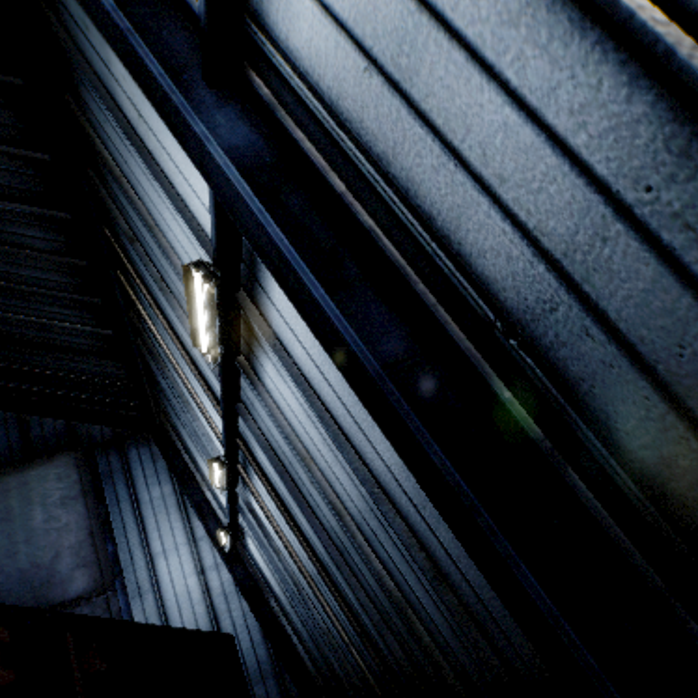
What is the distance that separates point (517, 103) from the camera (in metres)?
2.28

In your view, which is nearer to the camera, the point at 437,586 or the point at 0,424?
the point at 437,586

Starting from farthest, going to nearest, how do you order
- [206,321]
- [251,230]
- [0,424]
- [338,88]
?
[0,424] → [206,321] → [251,230] → [338,88]

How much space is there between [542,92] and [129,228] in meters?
8.76

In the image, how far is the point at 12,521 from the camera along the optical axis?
56.7 feet

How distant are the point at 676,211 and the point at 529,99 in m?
0.70

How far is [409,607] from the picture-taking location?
631 cm

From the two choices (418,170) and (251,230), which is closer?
(418,170)

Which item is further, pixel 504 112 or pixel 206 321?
pixel 206 321

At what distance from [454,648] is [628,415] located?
13.6 ft

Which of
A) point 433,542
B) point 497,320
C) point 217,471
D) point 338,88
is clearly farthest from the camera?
point 217,471

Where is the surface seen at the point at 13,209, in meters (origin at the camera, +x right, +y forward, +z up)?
(-6.14, 11.42, 2.54)

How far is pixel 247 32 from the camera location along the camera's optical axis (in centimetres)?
381

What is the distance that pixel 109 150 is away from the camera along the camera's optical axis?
27.9 feet

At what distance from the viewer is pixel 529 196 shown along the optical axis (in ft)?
7.97

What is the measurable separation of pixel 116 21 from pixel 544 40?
120 inches

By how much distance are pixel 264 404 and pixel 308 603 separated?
6.13 metres

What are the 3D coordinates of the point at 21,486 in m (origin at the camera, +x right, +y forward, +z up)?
(-9.51, 17.77, -4.03)

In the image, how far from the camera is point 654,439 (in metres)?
2.41

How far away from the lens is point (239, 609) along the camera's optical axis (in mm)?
17520

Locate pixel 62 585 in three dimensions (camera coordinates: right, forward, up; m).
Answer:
(-7.88, 16.68, -6.55)

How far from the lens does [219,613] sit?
17390 mm

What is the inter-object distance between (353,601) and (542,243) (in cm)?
725
